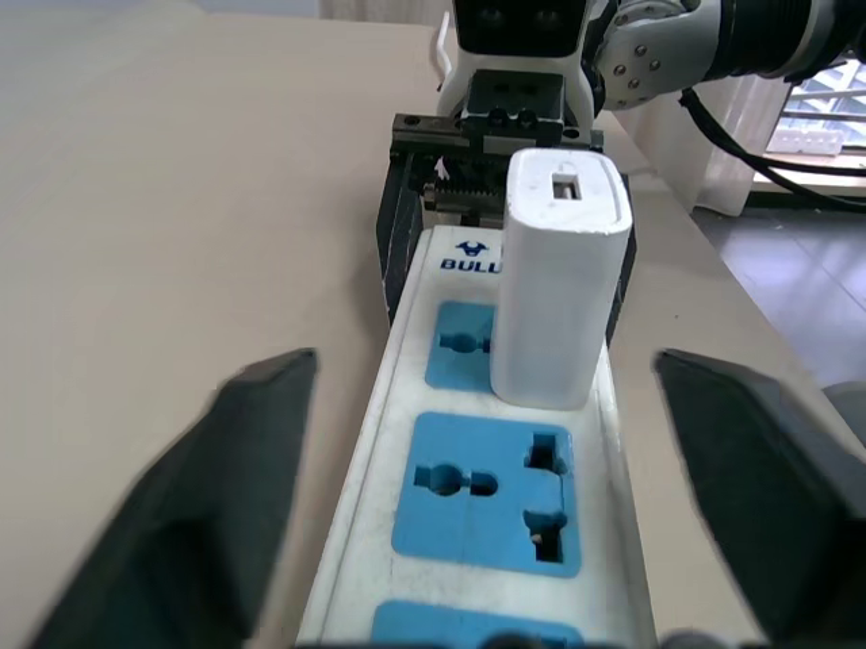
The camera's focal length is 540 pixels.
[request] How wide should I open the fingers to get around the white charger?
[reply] 0.023 metres
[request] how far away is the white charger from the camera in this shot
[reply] 0.105 metres
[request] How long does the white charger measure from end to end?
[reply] 0.059 metres
